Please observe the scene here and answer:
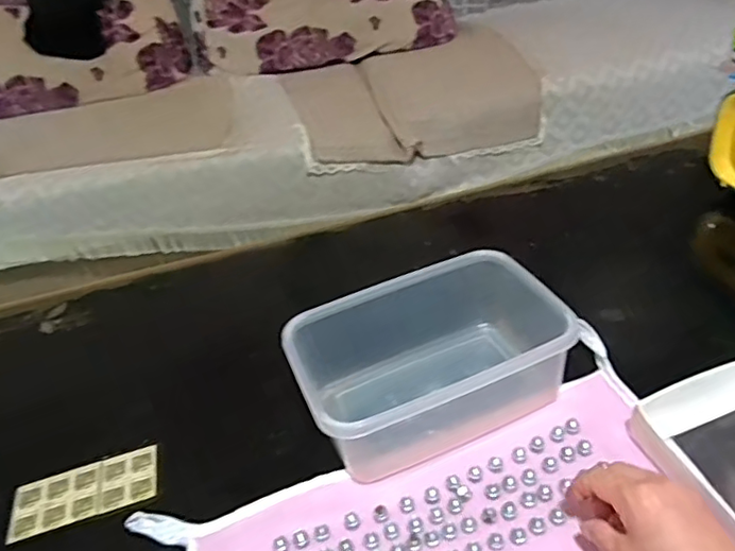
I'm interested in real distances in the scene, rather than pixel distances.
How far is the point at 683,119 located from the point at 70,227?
141.7cm

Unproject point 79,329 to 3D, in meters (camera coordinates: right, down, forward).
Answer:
(-0.362, 0.068, 0.790)

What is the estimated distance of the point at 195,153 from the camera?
1.275 metres

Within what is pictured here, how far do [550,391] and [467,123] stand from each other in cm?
92.5

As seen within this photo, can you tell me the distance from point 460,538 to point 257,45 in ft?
4.677

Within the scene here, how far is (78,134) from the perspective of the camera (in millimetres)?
1404

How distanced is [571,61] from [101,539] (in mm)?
1347

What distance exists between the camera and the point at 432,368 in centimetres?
62.5

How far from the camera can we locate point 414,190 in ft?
4.460

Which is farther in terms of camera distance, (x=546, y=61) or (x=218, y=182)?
(x=546, y=61)

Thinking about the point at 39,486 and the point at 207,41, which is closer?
the point at 39,486

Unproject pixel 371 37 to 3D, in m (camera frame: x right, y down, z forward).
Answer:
(0.011, -0.619, 1.595)

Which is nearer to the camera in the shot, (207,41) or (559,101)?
(559,101)

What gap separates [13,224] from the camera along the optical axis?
4.064 feet

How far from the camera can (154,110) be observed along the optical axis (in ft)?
4.821

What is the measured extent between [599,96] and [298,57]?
0.759 m

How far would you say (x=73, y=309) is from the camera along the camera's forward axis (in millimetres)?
801

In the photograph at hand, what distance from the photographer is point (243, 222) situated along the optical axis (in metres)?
1.324

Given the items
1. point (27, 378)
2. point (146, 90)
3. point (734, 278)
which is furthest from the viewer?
point (146, 90)

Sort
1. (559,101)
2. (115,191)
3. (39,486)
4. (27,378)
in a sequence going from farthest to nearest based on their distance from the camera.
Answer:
(559,101) > (115,191) > (27,378) > (39,486)

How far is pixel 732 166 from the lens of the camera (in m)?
0.762

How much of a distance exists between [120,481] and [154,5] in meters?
1.413

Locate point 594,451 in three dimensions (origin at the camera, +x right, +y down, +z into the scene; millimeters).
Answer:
(194, 150, 516)
